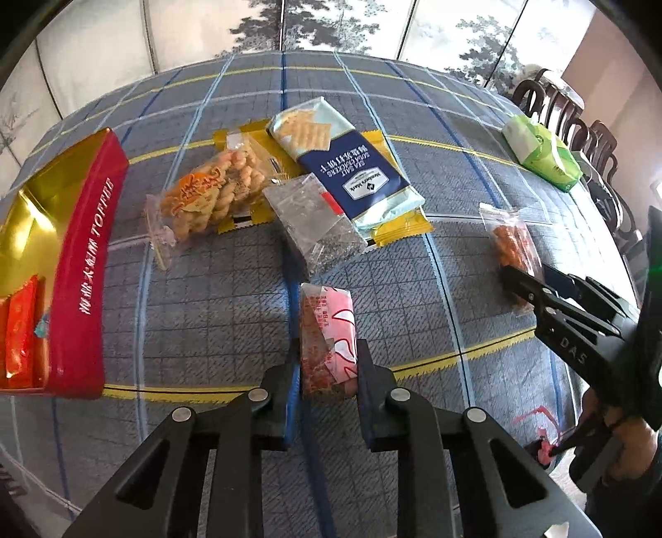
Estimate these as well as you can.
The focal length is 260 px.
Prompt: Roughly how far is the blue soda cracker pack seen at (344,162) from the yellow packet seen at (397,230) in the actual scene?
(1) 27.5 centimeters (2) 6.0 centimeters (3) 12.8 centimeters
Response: 2

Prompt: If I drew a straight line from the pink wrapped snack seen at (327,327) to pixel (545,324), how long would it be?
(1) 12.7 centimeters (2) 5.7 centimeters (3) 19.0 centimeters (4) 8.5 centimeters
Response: 1

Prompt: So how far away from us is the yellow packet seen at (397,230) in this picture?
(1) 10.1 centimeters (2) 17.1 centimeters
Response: 2

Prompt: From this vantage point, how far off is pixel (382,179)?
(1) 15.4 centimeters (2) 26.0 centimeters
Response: 1

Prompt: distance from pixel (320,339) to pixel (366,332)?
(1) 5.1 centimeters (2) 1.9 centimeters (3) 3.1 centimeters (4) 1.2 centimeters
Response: 1

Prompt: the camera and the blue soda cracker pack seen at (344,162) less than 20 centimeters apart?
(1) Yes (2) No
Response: 1

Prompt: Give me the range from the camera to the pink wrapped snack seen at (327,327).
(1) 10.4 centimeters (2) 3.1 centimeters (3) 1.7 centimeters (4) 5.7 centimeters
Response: 1

